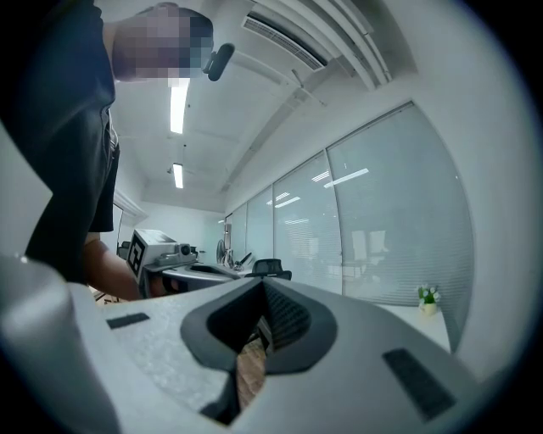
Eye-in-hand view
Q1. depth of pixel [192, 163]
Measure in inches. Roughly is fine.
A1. Estimated at 115 inches.

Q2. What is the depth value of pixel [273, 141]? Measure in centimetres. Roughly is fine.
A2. Somewhere near 236 centimetres.

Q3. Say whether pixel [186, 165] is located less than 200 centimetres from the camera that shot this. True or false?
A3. False.

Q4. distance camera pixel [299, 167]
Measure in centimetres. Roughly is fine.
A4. It's 177 centimetres away.

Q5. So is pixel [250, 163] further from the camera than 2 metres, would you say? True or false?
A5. True.

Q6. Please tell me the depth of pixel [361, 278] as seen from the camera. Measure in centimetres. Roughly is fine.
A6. I'd say 94 centimetres.

